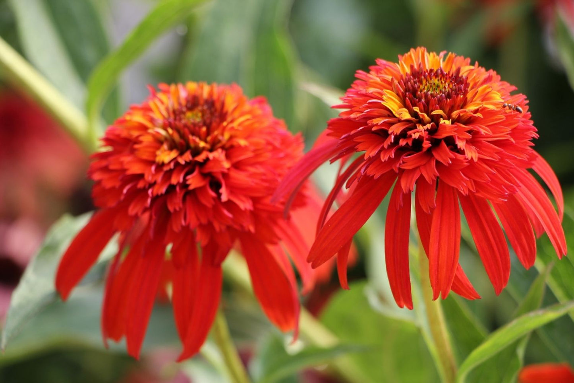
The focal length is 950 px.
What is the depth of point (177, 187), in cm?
23.7
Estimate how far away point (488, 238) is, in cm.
21.4
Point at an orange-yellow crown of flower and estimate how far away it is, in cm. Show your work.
Location: (194, 158)
Edge pixels: (89, 170), (301, 148)
Size in the image = sqrt((301 - 89)^2 + (170 - 148)^2) = 213 px
Real size: about 5.5 cm
Distance = focal length * real size / size in the image = 950 * 5.5 / 213 = 24.5 cm
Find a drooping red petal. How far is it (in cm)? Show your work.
Location: (398, 247)
Edge pixels: (397, 185), (401, 307)
Size in the image = sqrt((401 - 397)^2 + (307 - 185)^2) = 122 px
Real size: about 2.7 cm
Distance = focal length * real size / size in the image = 950 * 2.7 / 122 = 21.0 cm
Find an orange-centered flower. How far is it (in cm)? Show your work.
Location: (442, 167)
Edge pixels: (339, 107), (563, 247)
Size in the image = sqrt((563 - 339)^2 + (247 - 107)^2) = 264 px
Real size: about 6.0 cm
Distance = focal length * real size / size in the image = 950 * 6.0 / 264 = 21.6 cm
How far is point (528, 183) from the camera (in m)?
0.219
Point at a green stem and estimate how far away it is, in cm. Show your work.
Location: (436, 323)
Edge pixels: (419, 240), (451, 382)
Size in the image = sqrt((451 - 419)^2 + (382 - 240)^2) = 146 px
Real size: about 3.7 cm
Distance = focal length * real size / size in the image = 950 * 3.7 / 146 = 24.1 cm
